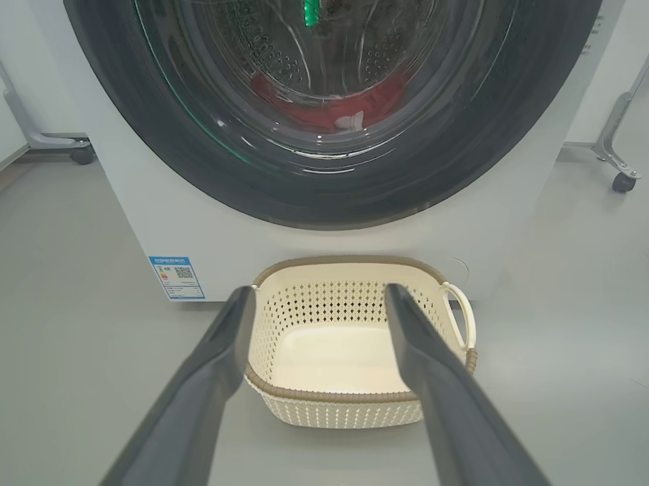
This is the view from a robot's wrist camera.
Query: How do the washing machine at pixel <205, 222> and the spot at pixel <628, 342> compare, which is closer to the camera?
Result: The washing machine at pixel <205, 222>, I think.
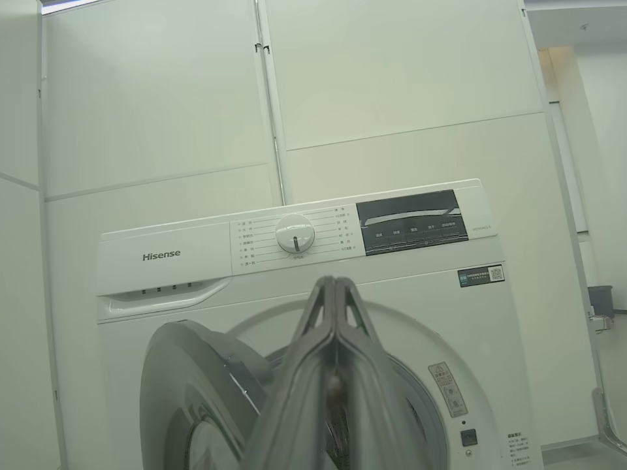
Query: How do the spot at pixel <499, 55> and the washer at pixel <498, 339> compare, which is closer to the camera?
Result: The washer at pixel <498, 339>, I think.
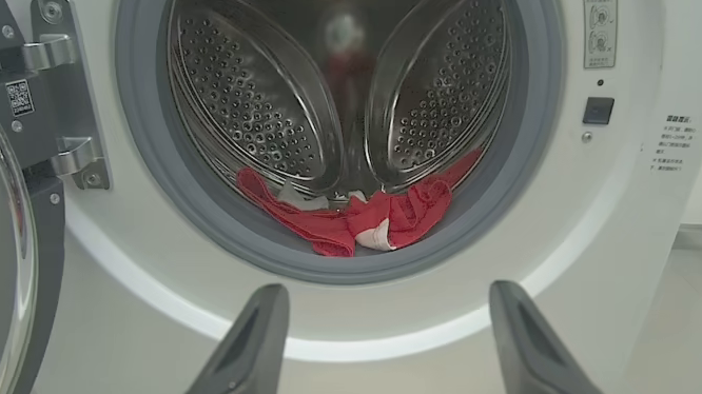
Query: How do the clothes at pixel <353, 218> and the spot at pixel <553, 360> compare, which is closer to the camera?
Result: The spot at pixel <553, 360>, I think.
